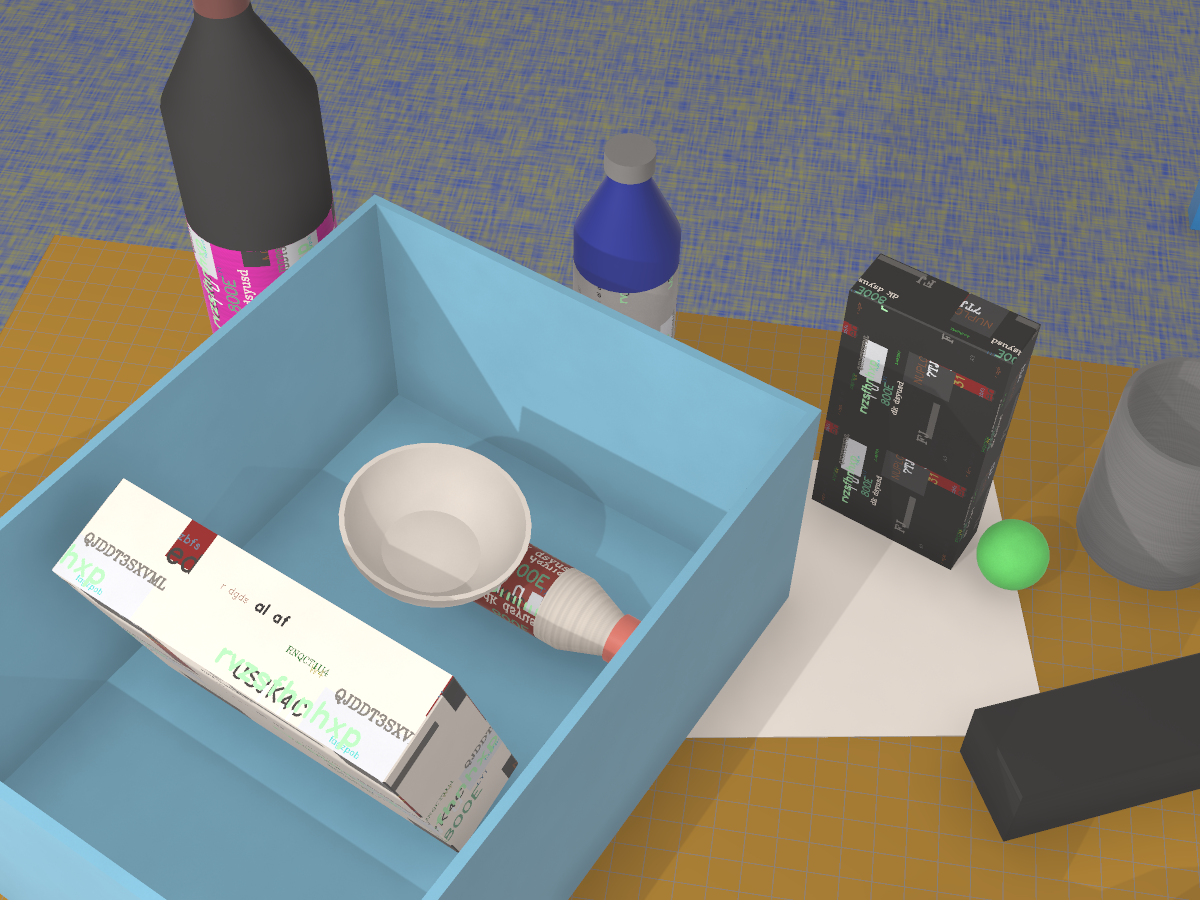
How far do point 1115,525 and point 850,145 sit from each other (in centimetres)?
157.9

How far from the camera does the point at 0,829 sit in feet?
2.485

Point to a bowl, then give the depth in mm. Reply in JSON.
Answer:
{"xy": [434, 524], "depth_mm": 958}

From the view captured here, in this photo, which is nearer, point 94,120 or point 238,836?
point 238,836

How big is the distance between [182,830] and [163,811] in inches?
0.65

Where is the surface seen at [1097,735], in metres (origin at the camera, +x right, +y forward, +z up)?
(0.267, 0.883, -0.153)

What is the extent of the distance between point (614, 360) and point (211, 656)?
0.935ft

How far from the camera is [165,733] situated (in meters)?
0.926

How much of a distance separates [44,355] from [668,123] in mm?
1533

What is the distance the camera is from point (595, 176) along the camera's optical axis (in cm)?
242.5

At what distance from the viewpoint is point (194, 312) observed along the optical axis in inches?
45.11

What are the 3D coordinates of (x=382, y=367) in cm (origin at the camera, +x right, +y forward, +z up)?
(-14.0, 105.9, 5.3)

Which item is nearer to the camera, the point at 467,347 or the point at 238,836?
the point at 238,836

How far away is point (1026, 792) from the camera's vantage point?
86.0 cm

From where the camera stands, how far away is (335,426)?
3.417 ft

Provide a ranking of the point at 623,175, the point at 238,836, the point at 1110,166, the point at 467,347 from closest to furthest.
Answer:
the point at 238,836, the point at 623,175, the point at 467,347, the point at 1110,166

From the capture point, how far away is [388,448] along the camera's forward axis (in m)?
1.063

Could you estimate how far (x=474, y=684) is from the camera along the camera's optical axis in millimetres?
949
